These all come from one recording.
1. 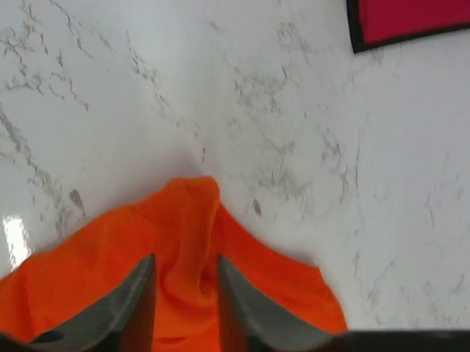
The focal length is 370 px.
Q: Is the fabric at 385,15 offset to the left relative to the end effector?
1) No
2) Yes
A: 1
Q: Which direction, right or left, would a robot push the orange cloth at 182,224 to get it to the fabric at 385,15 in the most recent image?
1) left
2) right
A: 2
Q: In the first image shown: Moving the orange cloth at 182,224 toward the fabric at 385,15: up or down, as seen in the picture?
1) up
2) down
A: 1
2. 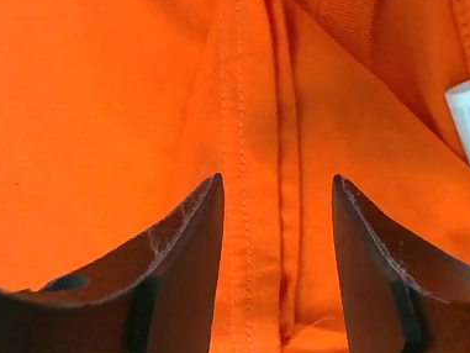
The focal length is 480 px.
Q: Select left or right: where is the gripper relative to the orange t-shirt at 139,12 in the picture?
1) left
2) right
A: 2
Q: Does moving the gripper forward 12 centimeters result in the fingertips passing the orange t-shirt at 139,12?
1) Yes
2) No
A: 1
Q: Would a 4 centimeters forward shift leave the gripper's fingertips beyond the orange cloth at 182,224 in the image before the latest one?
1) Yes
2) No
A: 2
